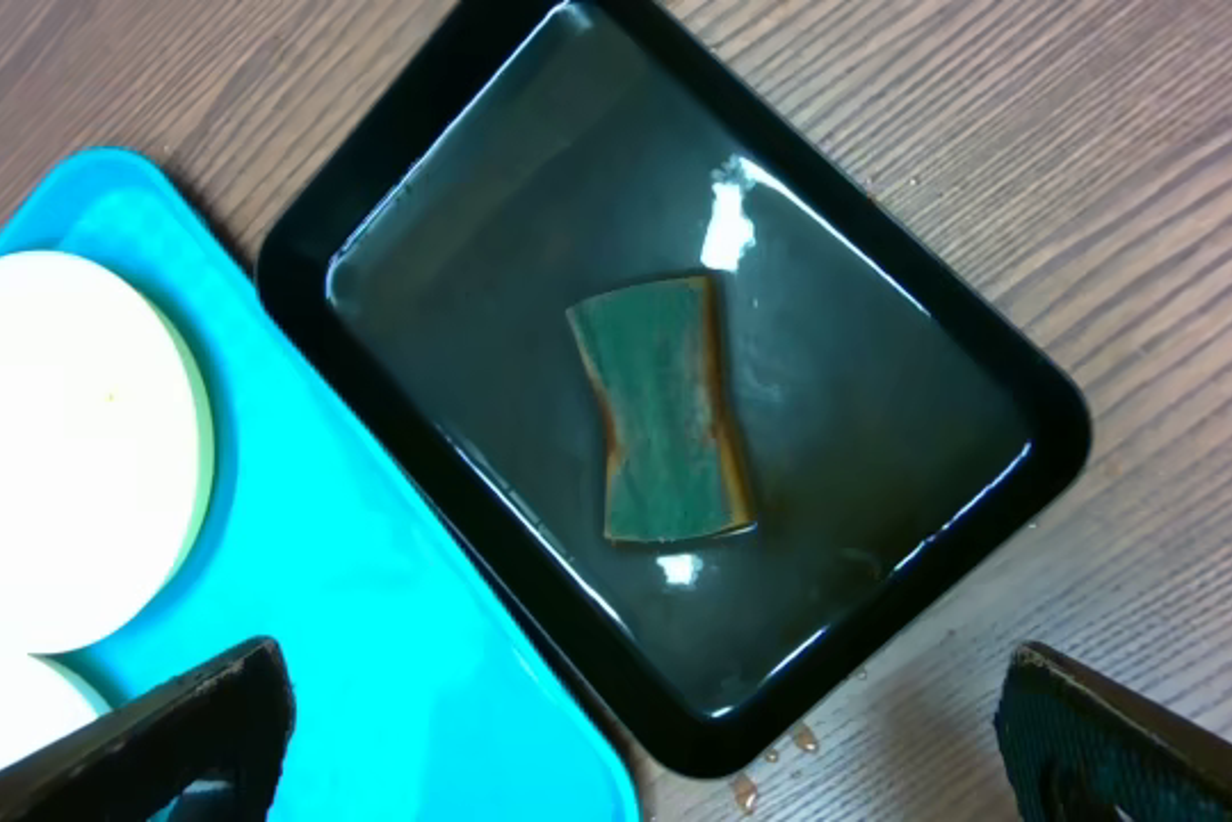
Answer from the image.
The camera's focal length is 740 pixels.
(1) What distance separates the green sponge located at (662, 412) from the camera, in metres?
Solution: ~0.276 m
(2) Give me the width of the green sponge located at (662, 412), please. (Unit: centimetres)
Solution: ~4.8 cm
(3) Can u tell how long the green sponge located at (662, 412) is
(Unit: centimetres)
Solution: ~9.6 cm
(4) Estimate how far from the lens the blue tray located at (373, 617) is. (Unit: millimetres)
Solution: ~326 mm
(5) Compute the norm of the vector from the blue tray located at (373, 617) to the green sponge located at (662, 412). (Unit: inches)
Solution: ~6.5 in
